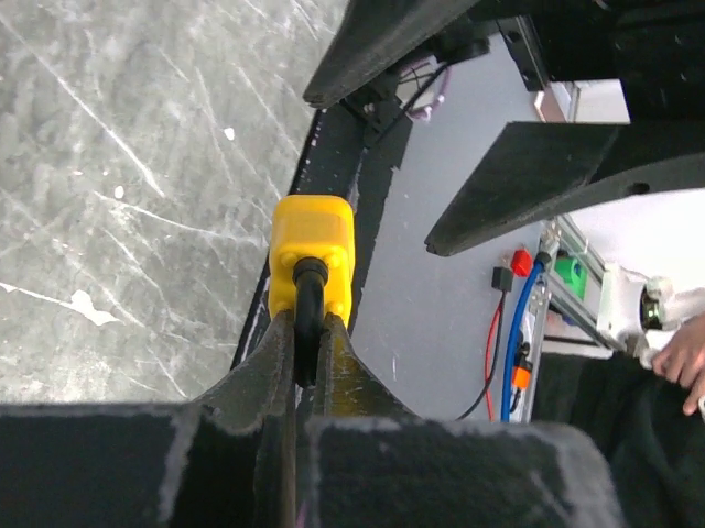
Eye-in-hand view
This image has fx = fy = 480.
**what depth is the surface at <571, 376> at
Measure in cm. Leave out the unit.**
98.4

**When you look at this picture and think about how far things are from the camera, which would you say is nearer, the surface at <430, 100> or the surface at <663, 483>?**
surface at <430, 100>

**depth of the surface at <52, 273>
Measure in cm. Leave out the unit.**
29.8

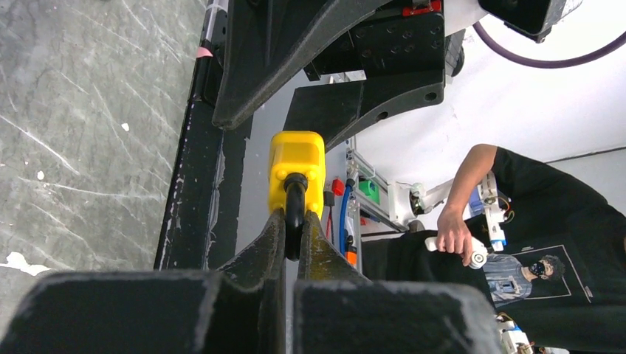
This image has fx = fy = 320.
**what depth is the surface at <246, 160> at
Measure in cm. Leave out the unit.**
55.5

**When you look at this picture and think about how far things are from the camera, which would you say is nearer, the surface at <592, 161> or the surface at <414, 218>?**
surface at <414, 218>

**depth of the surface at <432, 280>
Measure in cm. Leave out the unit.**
94.6

